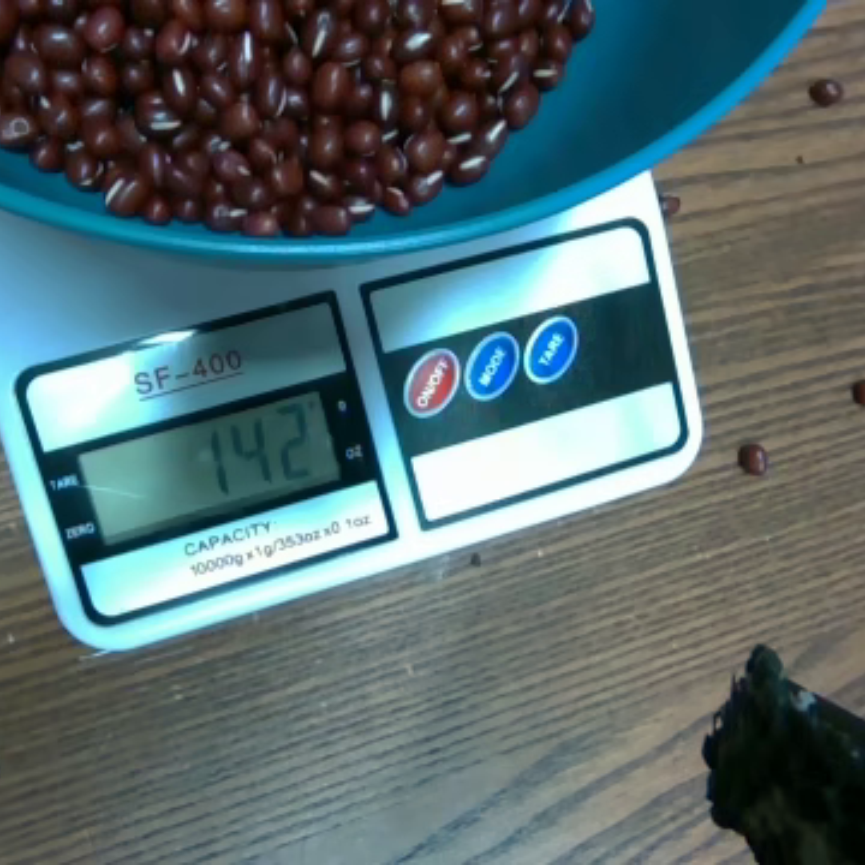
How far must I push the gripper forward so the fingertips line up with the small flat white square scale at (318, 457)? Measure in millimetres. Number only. 79
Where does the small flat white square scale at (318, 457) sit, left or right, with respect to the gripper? left
